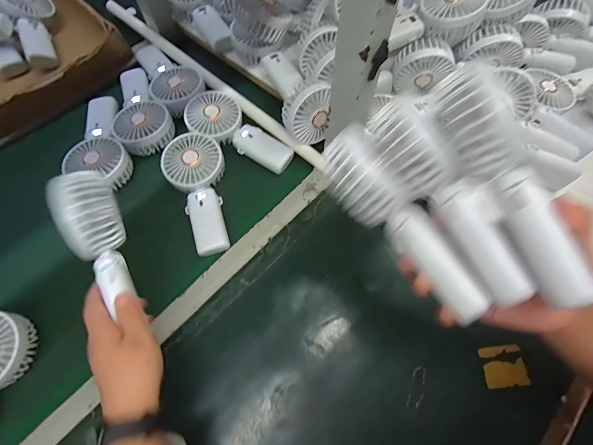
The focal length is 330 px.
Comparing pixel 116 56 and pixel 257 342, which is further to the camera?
pixel 116 56

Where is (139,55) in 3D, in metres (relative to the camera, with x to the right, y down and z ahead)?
(-0.287, -0.305, 0.598)

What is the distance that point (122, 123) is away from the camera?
509mm

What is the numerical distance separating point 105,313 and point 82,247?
0.068 m

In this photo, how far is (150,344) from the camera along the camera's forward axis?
0.999 ft

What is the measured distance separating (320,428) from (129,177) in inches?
16.97

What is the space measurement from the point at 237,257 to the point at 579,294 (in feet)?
1.167

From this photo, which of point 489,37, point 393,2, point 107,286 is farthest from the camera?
point 489,37

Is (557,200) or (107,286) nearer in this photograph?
(557,200)

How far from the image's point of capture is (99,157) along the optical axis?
0.473 meters

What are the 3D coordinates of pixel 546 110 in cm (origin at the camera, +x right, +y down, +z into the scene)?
(35.2, -15.8, 46.0)

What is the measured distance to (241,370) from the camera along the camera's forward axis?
38.7 cm

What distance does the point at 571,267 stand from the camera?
20.3cm

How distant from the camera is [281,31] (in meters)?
0.496

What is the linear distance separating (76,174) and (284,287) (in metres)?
0.266

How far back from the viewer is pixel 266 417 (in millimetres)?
368

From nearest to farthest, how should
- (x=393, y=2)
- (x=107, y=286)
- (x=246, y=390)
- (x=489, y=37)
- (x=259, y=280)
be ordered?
(x=393, y=2) < (x=107, y=286) < (x=246, y=390) < (x=259, y=280) < (x=489, y=37)

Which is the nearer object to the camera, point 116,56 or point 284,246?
point 284,246

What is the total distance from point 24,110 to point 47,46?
151 millimetres

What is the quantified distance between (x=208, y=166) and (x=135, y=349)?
10.45 inches

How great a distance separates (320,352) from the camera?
41.0cm

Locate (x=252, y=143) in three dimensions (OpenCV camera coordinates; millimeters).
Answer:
(-68, -121, 503)

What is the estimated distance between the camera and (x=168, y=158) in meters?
0.480
